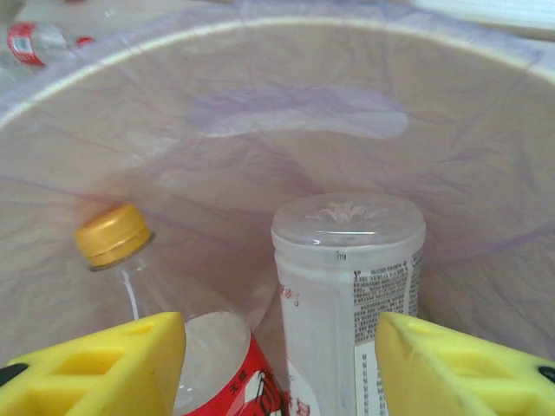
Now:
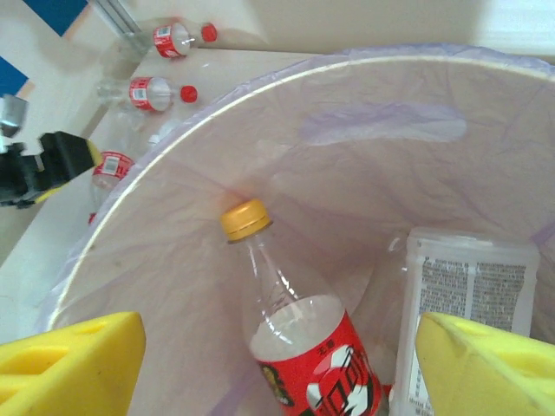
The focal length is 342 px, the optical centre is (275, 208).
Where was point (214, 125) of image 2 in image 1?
[39, 114]
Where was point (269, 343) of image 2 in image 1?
hidden
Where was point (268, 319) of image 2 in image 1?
hidden
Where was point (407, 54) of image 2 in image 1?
[325, 12]
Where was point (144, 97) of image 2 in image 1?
[29, 49]
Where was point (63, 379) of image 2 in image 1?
on the gripper
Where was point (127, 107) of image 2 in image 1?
[8, 60]
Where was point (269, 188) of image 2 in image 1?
[158, 190]
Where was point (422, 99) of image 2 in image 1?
[349, 81]
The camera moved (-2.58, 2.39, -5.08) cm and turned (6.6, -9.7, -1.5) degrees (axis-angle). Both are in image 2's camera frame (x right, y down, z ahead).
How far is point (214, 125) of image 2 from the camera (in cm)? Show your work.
In image 1: (39, 114)
Lens distortion: small
Without the rotation = (39, 114) rotated by (-6.6, 9.7, 1.5) degrees = (122, 157)
Parallax in x = 122 - 214 = -92 px
Pixels from centre = 122 - 275 = -153 px
Depth = (focal length * move right - pixels from centre * move ahead) / parallax = (342 * (-2.58) - (-153) * (-5.08)) / (-92) = (-882.36 - 777.24) / (-92) = -1659.6 / (-92) = 18.0 cm
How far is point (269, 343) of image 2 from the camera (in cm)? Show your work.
In image 1: hidden, so can't triangulate
Depth ~ 21.2 cm
